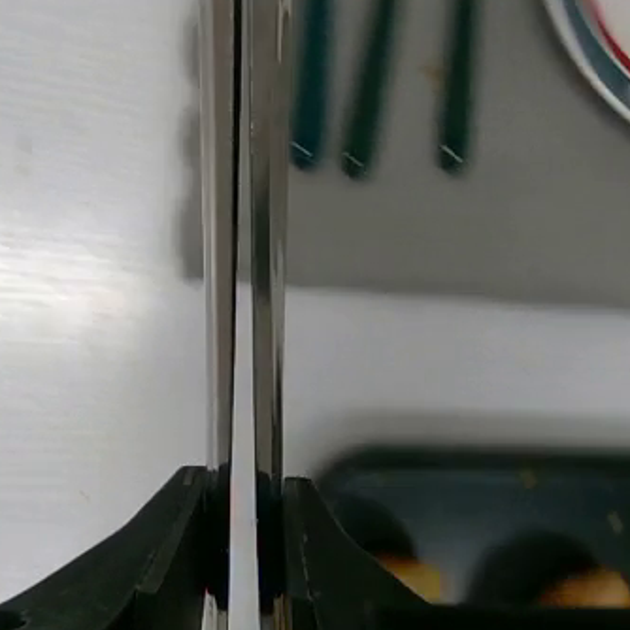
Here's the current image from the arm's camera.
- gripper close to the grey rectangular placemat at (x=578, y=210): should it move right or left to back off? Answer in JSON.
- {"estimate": "left"}
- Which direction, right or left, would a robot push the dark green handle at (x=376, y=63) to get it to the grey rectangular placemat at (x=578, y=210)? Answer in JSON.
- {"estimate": "right"}
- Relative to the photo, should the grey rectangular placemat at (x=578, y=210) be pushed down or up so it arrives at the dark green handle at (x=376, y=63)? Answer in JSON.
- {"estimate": "up"}
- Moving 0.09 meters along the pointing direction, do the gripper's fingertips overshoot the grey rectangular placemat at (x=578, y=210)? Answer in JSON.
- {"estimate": false}
